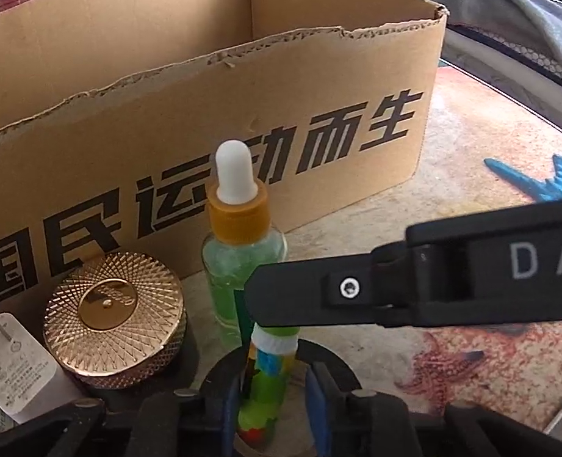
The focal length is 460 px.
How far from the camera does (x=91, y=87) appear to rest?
33.7cm

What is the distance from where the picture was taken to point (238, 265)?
15.8 centimetres

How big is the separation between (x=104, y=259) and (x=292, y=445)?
4.25 inches

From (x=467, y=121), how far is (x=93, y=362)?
1.036 ft

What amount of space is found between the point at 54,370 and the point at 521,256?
0.146 meters

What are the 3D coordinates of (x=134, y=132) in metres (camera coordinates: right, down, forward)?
(-0.053, -0.036, 0.158)

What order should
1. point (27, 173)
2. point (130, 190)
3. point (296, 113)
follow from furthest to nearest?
point (296, 113) > point (130, 190) > point (27, 173)

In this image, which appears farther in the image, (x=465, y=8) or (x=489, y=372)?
(x=465, y=8)

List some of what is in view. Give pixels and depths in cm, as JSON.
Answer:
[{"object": "mat", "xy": [482, 167], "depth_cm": 29.3}, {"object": "white plug", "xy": [10, 366], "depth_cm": 14.0}, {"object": "gold lid", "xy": [115, 320], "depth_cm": 15.7}, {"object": "big open cardboard box", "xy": [147, 143], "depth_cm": 16.4}, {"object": "dropper bottle", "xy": [244, 241], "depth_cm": 15.2}]

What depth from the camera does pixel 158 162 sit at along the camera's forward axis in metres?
0.172

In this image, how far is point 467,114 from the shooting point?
0.343 metres

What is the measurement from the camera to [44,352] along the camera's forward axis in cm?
14.5

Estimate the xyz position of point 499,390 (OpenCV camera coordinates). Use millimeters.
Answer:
(99, 71, 179)

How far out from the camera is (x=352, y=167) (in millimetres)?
240

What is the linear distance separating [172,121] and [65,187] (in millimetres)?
47

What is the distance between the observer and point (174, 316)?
0.161m

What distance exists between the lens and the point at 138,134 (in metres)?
0.159

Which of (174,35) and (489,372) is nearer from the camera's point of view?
(489,372)
